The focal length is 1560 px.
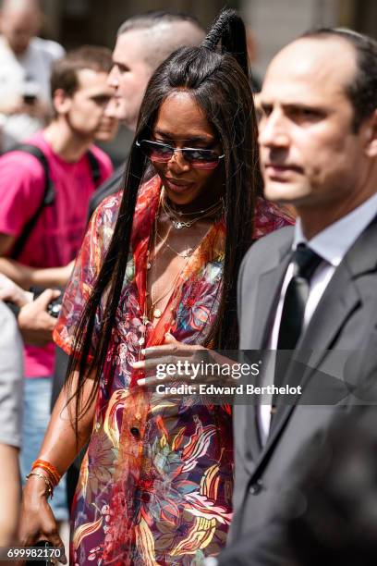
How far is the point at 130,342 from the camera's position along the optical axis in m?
4.23

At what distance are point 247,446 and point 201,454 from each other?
88 centimetres

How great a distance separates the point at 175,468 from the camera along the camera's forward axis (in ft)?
13.3

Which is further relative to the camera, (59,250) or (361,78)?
(59,250)

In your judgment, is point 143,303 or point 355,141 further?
point 143,303

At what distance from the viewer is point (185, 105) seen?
13.3 ft

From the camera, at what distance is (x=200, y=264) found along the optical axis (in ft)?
13.7

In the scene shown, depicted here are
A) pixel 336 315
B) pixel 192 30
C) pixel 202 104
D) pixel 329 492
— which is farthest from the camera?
pixel 192 30

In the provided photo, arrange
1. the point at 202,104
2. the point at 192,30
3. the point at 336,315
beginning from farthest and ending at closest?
1. the point at 192,30
2. the point at 202,104
3. the point at 336,315

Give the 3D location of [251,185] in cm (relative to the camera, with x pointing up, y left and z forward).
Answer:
(26, -17, 416)

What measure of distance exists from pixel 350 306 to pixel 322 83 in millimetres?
431

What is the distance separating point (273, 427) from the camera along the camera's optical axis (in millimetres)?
3095

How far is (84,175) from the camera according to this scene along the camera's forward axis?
24.9 ft

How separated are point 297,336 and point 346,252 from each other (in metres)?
0.20

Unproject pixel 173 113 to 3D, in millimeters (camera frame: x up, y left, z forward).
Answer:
(443, 40, 4074)

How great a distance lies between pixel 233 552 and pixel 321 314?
49 centimetres

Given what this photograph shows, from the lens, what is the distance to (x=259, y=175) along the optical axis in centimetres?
430

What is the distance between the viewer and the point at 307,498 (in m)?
2.42

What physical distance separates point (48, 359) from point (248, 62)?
278 cm

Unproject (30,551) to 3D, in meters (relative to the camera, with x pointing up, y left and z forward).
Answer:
(-0.71, 0.41, 4.11)

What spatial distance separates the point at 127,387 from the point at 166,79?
0.83 meters

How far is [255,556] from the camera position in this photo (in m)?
2.77

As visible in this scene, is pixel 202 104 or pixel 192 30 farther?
pixel 192 30
